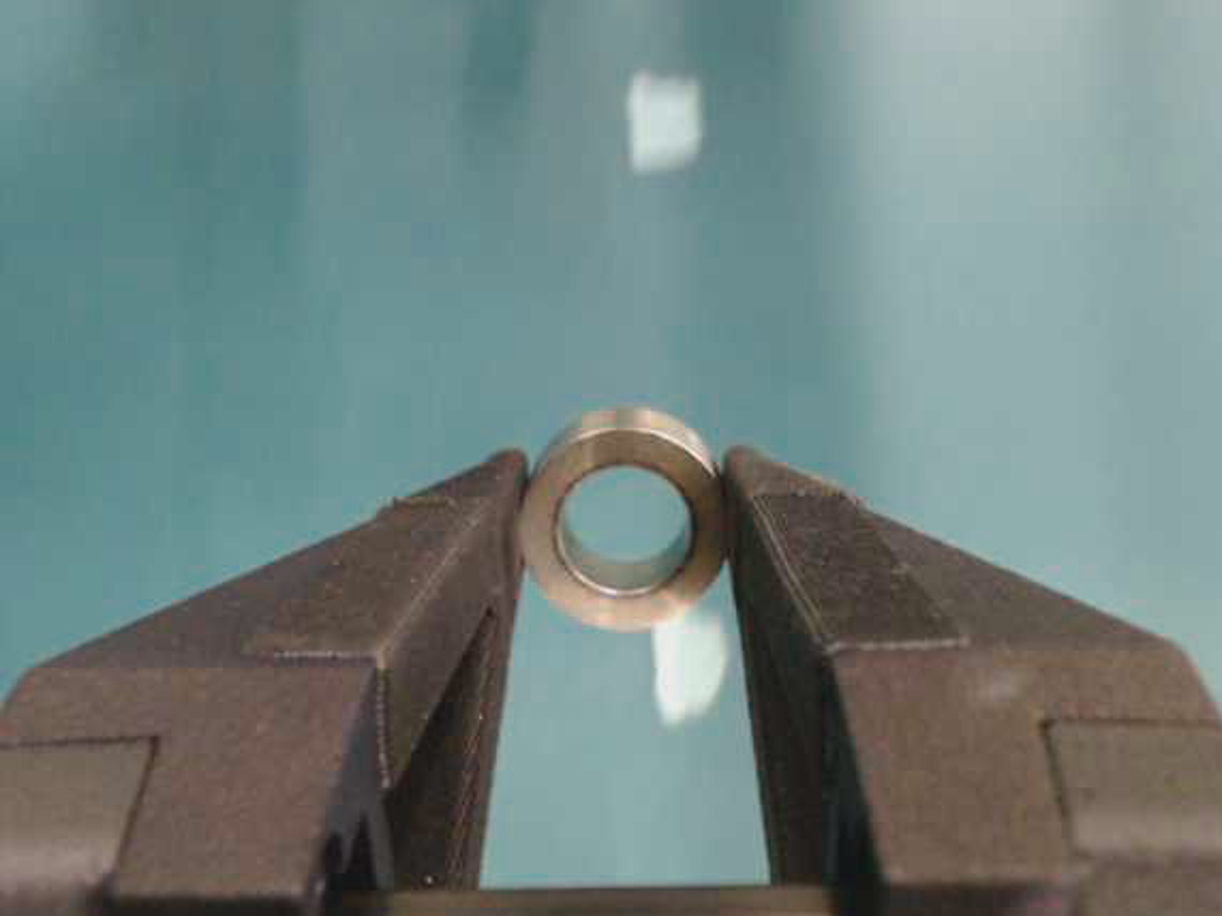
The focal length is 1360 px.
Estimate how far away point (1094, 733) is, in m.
0.074
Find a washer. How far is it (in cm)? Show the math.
Pixel: (623, 600)
Edges: (621, 409), (621, 630)
Apparent size = 630 - 409 = 221 px
Actual size ~ 2.6 cm
Distance = focal length * actual size / apparent size = 1360 * 2.6 / 221 = 16.0 cm
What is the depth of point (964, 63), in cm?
22.8
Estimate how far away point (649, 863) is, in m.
0.211
